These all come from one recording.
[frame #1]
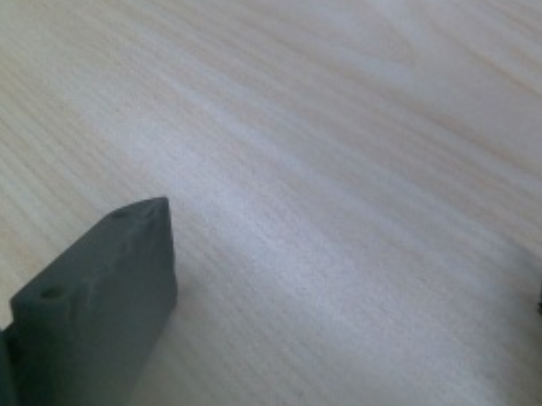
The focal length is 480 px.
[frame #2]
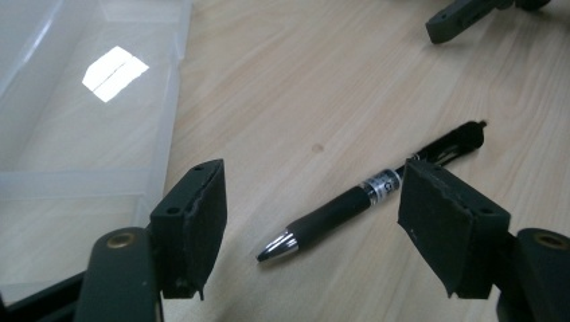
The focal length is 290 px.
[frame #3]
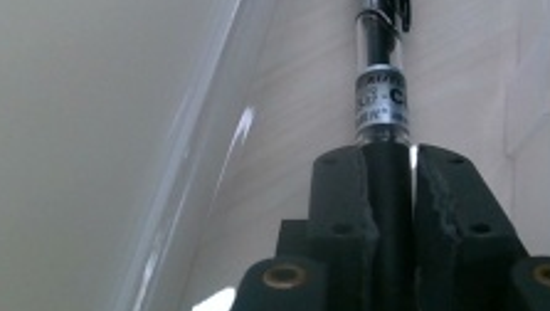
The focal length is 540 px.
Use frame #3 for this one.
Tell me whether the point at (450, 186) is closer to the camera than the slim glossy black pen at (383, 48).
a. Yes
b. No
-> a. Yes
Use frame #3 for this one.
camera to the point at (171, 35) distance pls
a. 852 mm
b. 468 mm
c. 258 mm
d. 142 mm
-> d. 142 mm
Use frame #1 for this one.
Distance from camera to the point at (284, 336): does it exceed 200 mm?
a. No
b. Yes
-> a. No
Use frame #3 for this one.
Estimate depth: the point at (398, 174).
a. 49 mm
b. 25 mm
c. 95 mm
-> c. 95 mm
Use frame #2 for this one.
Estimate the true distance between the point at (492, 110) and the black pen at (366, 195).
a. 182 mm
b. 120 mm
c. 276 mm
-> b. 120 mm
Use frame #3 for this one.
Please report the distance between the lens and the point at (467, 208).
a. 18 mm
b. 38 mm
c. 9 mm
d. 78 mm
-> d. 78 mm
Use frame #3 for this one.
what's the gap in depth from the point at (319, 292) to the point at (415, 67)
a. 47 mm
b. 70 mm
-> b. 70 mm
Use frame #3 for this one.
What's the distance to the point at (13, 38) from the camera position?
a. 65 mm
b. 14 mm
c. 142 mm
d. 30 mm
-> c. 142 mm
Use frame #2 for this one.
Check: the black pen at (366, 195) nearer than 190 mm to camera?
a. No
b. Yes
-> b. Yes
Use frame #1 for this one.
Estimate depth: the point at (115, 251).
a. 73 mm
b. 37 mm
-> a. 73 mm
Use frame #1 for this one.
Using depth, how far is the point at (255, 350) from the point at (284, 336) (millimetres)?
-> 6 mm
